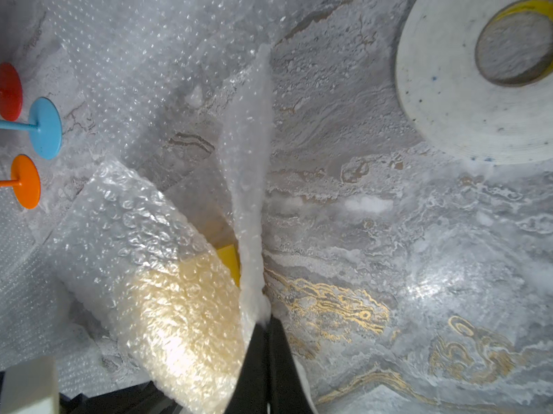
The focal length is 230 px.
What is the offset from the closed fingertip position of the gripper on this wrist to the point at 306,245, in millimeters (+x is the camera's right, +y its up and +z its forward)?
(26, 19, 102)

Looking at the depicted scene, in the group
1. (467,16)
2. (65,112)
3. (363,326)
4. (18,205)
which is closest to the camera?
(467,16)

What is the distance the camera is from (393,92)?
6.34 inches

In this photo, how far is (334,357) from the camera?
0.203 meters

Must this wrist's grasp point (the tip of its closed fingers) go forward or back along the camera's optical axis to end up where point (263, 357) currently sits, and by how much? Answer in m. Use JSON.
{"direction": "back", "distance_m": 0.023}

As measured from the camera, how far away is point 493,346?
6.36 inches

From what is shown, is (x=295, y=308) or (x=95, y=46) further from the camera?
(x=95, y=46)

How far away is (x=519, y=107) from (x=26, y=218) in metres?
0.564

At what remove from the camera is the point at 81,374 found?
0.350 meters

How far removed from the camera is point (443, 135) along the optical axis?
0.151 meters

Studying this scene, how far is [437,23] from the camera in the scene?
141mm

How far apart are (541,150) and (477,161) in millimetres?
27

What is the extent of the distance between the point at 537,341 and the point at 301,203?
0.576 ft

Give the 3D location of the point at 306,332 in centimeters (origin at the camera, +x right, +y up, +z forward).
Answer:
(2.7, -10.4, 20.9)

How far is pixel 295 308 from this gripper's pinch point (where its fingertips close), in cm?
12.0

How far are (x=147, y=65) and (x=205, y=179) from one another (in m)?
0.126

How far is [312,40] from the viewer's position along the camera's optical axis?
0.572 ft

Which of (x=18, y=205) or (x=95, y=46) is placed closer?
(x=95, y=46)

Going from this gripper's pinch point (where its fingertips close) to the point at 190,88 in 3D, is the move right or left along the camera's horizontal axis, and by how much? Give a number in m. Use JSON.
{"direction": "left", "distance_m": 0.081}

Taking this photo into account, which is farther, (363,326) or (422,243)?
(363,326)

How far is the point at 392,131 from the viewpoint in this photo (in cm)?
16.5

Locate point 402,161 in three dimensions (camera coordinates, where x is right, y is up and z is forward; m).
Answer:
(0.089, 0.030, 0.166)

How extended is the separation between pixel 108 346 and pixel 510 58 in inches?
18.99

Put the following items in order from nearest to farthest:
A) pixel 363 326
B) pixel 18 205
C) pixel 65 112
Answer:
pixel 363 326, pixel 65 112, pixel 18 205

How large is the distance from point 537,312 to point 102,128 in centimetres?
41.3

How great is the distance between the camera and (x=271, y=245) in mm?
209

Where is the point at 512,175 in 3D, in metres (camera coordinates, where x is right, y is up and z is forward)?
(0.147, 0.018, 0.146)
